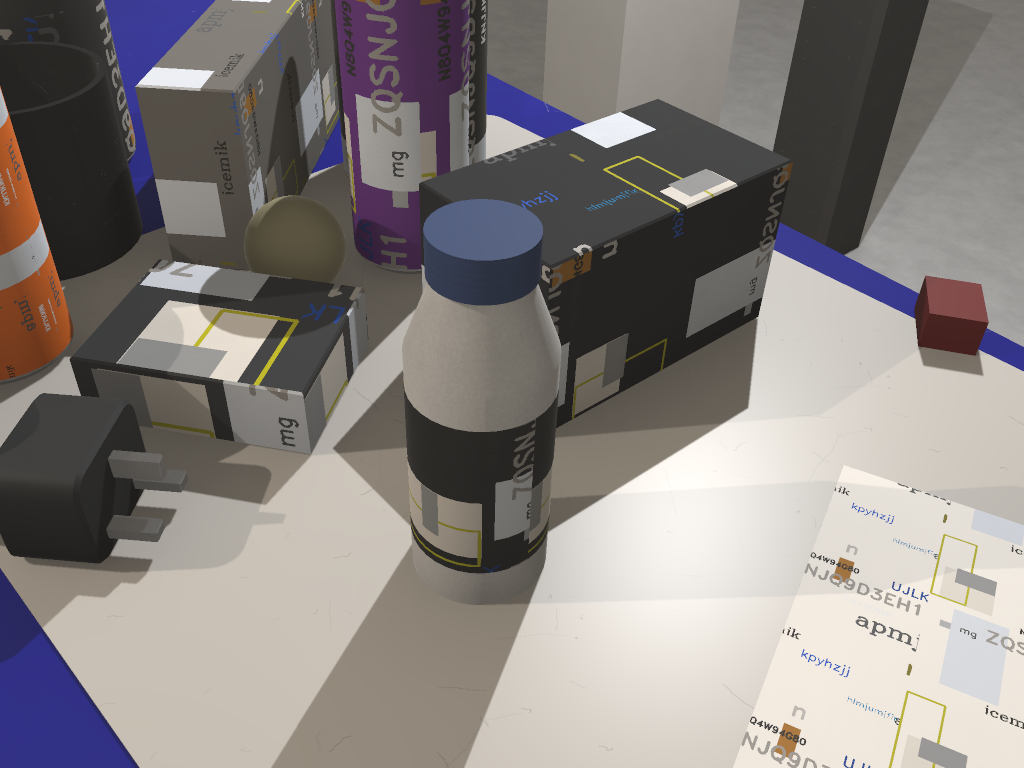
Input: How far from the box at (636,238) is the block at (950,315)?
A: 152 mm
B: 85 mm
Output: A
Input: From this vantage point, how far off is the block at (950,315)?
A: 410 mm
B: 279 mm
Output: A
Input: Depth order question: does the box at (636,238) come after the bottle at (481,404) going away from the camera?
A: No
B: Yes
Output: B
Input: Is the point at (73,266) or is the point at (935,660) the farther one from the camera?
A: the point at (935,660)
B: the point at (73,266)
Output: B
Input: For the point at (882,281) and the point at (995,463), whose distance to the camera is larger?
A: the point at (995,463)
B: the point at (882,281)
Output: B
